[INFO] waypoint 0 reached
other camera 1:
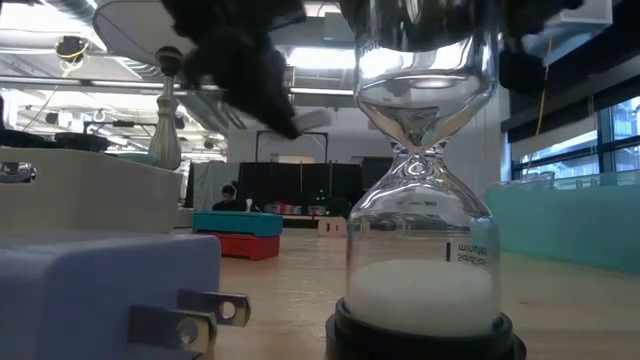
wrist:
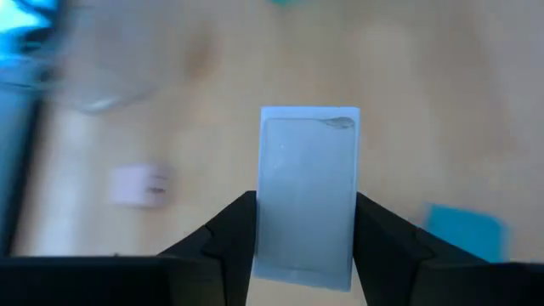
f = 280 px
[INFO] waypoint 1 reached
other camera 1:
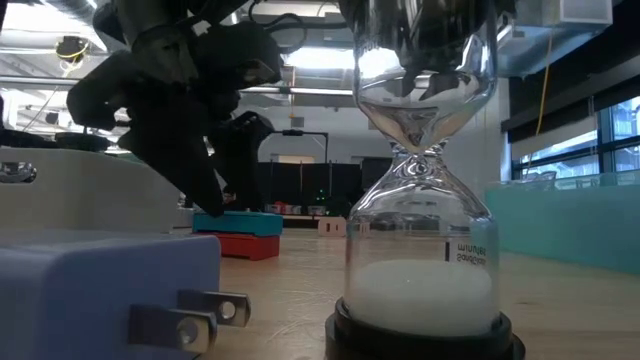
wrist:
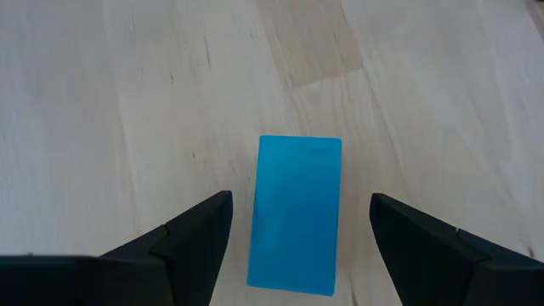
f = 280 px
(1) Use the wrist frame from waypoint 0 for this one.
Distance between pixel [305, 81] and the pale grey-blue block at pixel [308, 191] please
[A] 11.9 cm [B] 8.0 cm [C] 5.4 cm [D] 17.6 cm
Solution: D
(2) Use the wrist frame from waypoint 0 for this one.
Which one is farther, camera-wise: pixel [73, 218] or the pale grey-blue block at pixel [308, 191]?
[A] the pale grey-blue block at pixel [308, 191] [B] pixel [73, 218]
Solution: B
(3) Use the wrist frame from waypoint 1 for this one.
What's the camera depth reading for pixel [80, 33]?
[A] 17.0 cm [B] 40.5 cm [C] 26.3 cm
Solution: A
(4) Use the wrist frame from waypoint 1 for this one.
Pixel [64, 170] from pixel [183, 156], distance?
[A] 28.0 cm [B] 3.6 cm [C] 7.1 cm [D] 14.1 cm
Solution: C
